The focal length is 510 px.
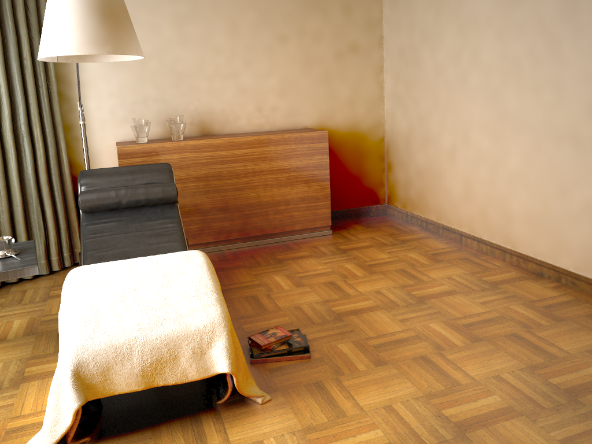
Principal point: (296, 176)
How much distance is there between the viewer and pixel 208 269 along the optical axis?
2.23 m

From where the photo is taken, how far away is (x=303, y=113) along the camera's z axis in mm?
4633

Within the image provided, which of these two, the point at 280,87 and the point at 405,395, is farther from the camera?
the point at 280,87

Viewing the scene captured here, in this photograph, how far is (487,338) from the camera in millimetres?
2476

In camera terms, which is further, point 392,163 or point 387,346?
point 392,163

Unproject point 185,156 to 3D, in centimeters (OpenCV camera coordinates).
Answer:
(-84, -15, 389)

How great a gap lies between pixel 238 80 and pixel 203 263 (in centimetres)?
245

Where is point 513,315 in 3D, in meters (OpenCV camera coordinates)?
(1.15, 0.74, 2.70)

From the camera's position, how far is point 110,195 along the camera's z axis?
9.91ft

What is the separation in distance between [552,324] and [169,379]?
6.27ft

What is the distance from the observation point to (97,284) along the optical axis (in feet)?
6.82

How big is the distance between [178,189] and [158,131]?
61 cm

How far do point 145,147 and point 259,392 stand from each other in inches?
88.9

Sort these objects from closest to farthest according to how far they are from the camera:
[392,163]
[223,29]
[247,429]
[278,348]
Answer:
[247,429]
[278,348]
[223,29]
[392,163]

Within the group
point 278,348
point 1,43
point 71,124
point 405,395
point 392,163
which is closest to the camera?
point 405,395

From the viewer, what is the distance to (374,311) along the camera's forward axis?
2.83 m

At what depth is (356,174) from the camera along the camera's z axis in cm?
490

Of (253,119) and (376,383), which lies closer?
(376,383)

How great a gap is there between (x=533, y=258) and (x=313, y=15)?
8.86 feet

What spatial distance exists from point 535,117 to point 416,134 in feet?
4.37

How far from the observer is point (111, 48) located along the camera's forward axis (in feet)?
7.02

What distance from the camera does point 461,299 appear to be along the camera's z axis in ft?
9.67

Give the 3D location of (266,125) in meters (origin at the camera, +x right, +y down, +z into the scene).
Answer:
(-0.26, -0.45, 4.53)
